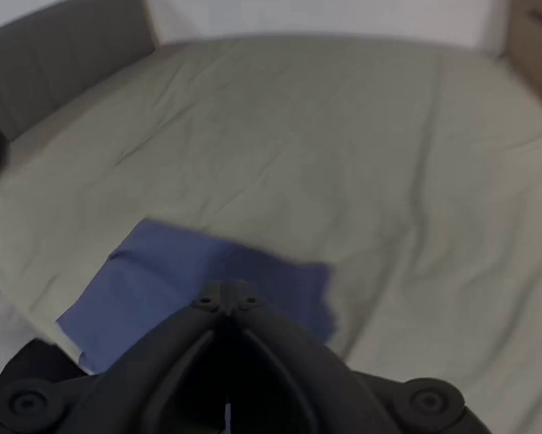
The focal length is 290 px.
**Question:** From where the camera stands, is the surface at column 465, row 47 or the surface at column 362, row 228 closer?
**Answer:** The surface at column 362, row 228.

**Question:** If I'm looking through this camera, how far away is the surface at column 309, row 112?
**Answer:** 21 inches.

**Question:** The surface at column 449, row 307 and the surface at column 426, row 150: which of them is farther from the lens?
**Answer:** The surface at column 426, row 150.

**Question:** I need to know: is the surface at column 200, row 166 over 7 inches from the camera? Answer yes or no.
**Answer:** Yes.

